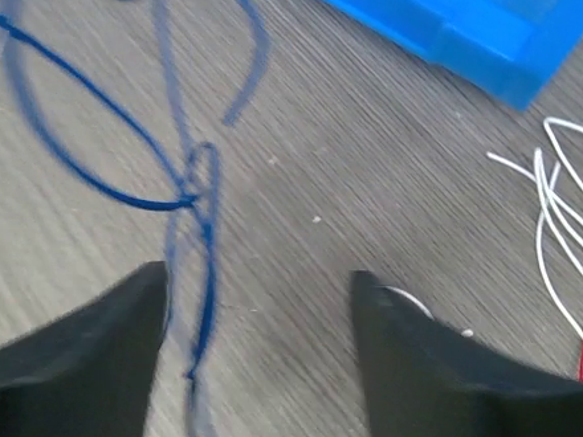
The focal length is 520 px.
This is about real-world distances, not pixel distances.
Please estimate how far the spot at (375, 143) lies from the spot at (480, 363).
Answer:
It comes to 16.6 centimeters.
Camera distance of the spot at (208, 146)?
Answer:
It's roughly 24.9 centimeters from the lens.
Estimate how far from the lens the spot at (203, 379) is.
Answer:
23.2 centimeters, roughly.
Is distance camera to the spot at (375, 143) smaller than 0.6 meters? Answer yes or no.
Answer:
Yes.
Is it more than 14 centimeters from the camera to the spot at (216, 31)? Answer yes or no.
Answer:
Yes.
